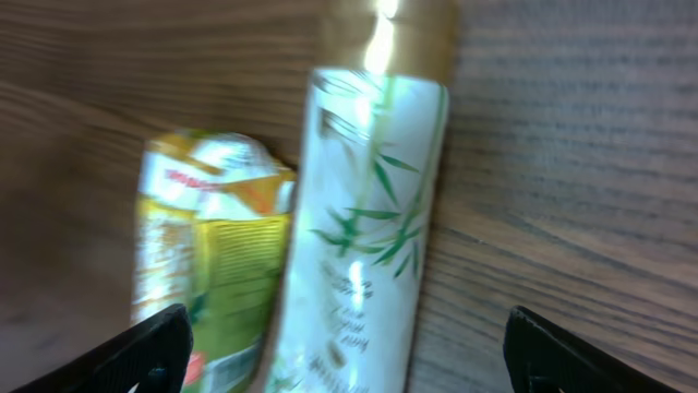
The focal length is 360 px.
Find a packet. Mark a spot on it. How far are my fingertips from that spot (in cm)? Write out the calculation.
Where the fingertips would meet: pixel (345, 325), depth ~ 9.5 cm
Packet: pixel (216, 187), depth ~ 14.5 cm
Ahead = object depth - fingertip depth = 14.5 - 9.5 = 5.0 cm
Right of the fingertips ~ -5.3 cm
Down from the fingertips ~ -3.8 cm
Straight-line distance = sqrt(ahead**2 + right**2 + down**2) = sqrt(5.0**2 + (-5.3)**2 + (-3.8)**2) = 8.2 cm
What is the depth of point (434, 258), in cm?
15.3
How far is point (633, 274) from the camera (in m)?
0.129
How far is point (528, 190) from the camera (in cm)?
13.8
